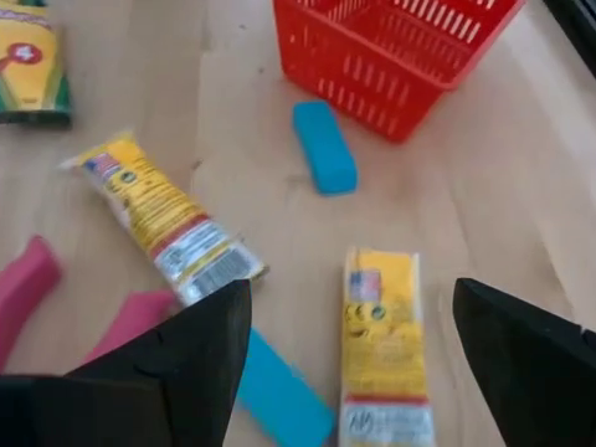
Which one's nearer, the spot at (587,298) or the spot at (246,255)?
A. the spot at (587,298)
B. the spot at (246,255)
B
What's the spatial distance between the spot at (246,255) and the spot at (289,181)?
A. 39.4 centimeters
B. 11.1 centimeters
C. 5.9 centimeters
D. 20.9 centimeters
C
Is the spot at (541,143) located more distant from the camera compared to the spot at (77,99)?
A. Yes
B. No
A
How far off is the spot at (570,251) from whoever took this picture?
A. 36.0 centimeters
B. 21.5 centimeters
B
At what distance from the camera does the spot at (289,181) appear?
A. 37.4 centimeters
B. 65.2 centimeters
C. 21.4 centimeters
C
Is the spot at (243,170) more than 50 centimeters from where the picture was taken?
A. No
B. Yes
A
